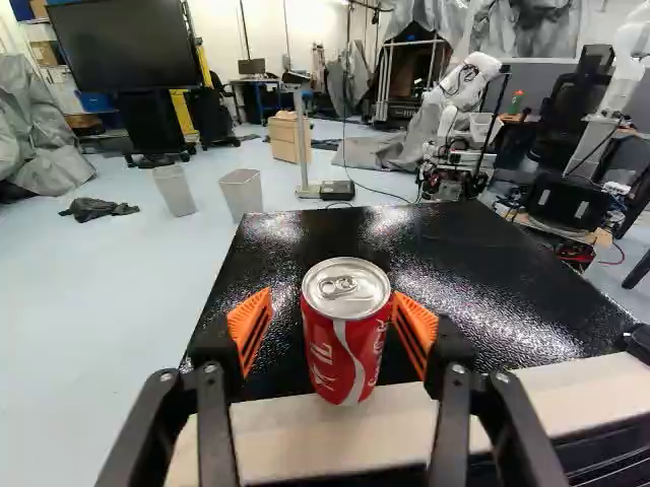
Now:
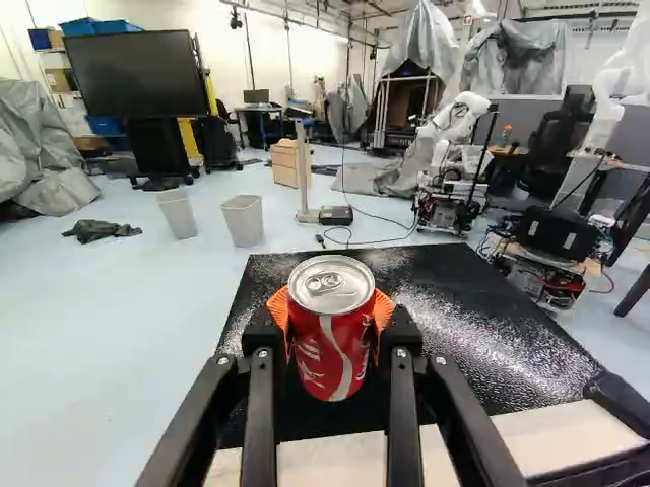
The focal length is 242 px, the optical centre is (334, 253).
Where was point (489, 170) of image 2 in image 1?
[497, 140]
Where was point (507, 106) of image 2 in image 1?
[518, 69]
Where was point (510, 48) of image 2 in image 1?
[523, 6]
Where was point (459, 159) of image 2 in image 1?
[467, 129]
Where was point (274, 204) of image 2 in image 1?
[274, 180]
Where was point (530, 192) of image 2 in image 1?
[540, 162]
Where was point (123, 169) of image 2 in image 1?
[117, 148]
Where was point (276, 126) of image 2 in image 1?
[273, 99]
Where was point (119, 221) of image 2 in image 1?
[116, 200]
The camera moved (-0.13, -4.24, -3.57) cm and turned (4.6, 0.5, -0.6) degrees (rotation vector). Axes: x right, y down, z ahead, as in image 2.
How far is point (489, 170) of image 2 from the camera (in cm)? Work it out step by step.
Same point in image 1: (497, 140)
Lens distortion: small
With the camera's turn undone = (497, 140) rotated by (-4.6, -0.5, 0.6) degrees = (490, 165)
Shift in y = 165 − 170 = -5 px, too small to triangulate
Depth ≈ 209.6 cm
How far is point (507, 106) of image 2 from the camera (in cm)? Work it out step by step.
Same point in image 1: (518, 69)
Lens distortion: small
With the camera's turn undone = (518, 69) rotated by (-4.6, -0.5, 0.6) degrees = (507, 101)
Shift in y = 101 − 106 = -5 px, too small to triangulate
Depth ≈ 270.3 cm
